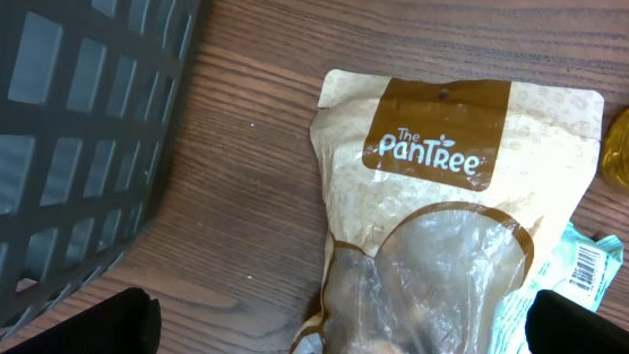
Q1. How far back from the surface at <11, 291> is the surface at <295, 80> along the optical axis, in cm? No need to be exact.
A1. by 12 cm

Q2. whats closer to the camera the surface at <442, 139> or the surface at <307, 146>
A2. The surface at <442, 139> is in front.

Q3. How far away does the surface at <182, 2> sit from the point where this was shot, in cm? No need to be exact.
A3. The depth is 19 cm.

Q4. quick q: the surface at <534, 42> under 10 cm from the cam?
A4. no

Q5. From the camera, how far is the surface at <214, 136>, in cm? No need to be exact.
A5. That's 26 cm.

